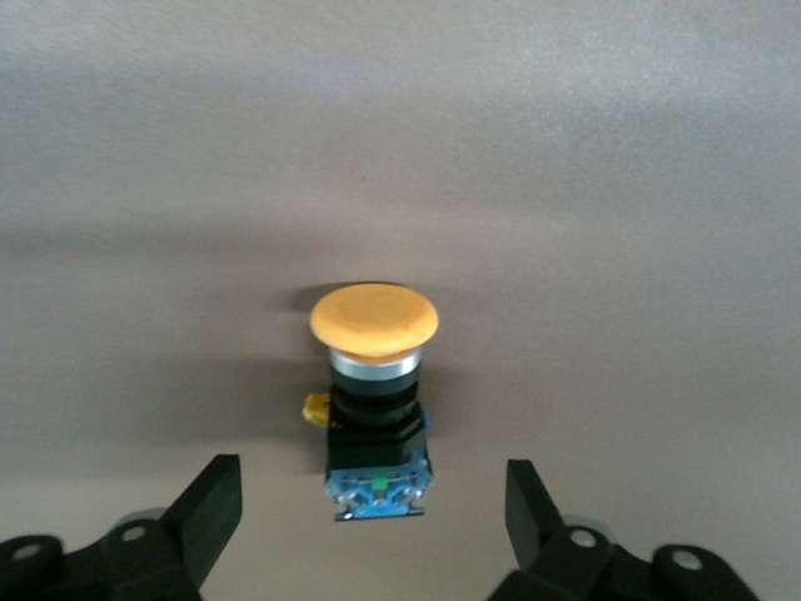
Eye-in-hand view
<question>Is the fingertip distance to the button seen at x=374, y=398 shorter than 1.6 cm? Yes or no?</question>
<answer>no</answer>
